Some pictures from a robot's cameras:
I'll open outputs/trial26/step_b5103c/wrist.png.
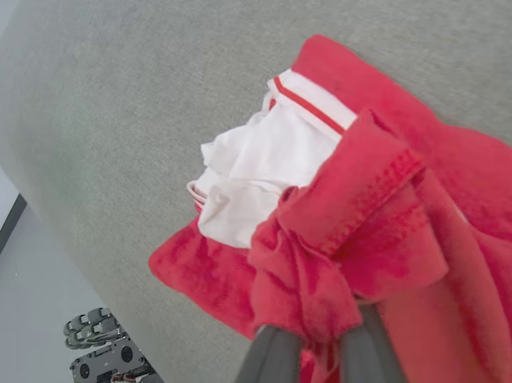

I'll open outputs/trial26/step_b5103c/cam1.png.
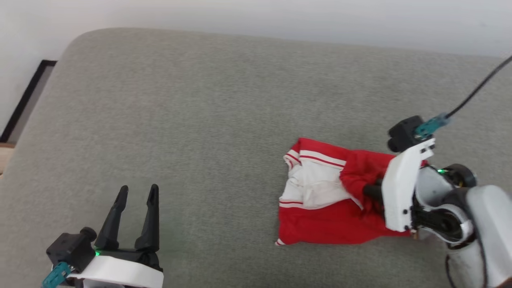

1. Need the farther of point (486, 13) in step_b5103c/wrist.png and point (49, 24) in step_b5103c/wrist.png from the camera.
Point (49, 24) in step_b5103c/wrist.png.
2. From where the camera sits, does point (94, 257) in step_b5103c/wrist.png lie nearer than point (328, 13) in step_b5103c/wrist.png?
No.
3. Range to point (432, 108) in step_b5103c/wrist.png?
15.1 centimeters.
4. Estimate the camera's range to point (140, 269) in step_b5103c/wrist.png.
25.8 centimeters.
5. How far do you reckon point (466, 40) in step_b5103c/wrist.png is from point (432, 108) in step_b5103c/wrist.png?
4.2 centimeters.
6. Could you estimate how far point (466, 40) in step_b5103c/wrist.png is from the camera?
14.9 centimeters.
